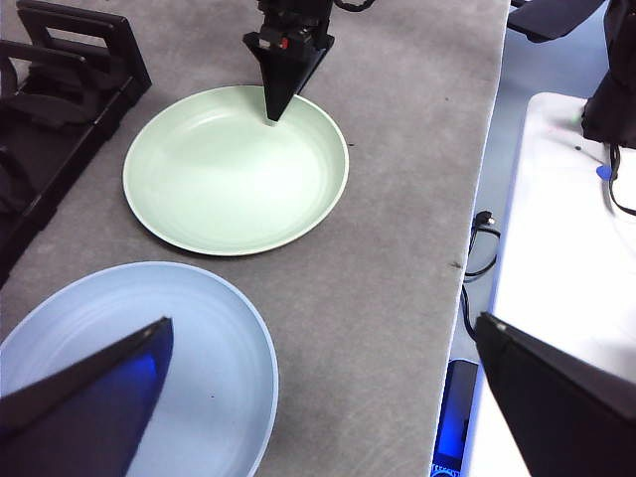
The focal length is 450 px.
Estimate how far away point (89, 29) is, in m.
0.430
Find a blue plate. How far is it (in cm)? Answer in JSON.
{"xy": [215, 343], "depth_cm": 33.6}
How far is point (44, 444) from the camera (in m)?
0.079
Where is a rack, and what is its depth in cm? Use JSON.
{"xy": [60, 89], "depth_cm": 46.0}
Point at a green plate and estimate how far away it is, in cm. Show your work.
Location: (219, 180)
Opposite edges: (122, 170), (348, 170)
Size in the image = 348 − 122 = 226 px
Real size ≈ 20.0 cm
Depth = focal length × real size ÷ size in the image = 450 × 20.0 ÷ 226 = 39.8 cm
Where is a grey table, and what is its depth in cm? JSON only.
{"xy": [397, 198], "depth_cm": 41.7}
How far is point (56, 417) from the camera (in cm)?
8.2
